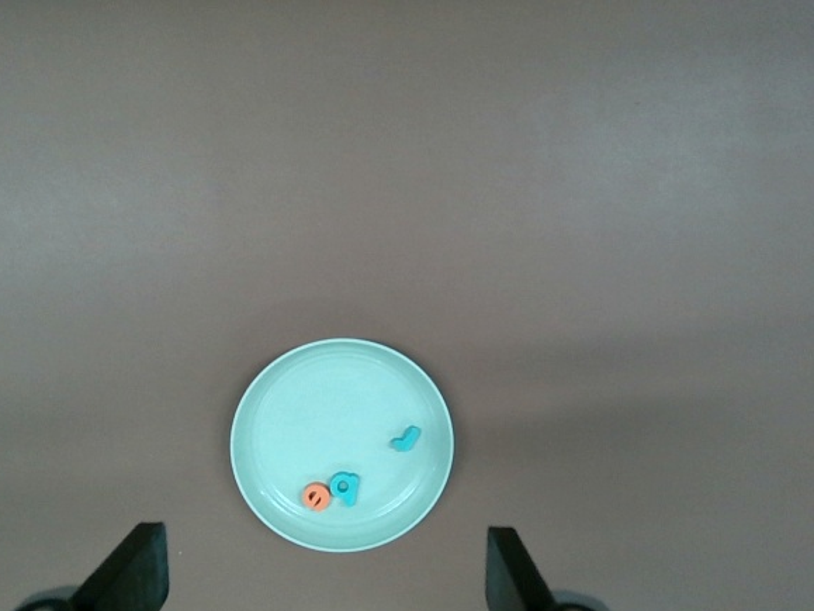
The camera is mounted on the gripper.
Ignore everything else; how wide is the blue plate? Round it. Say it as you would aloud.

twenty centimetres

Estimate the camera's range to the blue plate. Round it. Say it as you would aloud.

fifty centimetres

